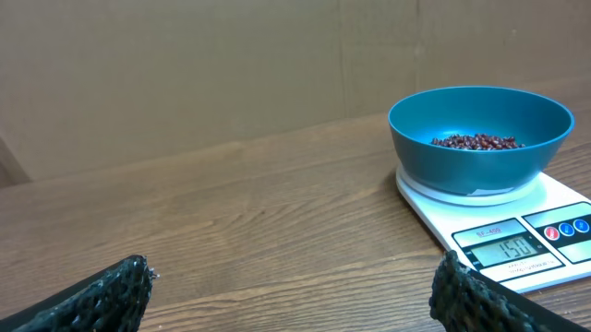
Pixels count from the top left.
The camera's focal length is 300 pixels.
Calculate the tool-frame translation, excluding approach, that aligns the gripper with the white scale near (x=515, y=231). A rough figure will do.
Right: 8 inches, down: 4 inches
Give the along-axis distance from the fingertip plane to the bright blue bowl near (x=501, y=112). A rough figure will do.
11 inches
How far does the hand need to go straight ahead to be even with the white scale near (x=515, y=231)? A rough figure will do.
6 inches
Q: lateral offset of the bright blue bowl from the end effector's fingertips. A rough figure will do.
Right: 10 inches
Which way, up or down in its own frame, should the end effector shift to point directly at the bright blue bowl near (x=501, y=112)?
Down
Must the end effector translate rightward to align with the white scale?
Yes
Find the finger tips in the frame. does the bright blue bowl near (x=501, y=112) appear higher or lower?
Higher
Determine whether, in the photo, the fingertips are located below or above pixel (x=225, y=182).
Below
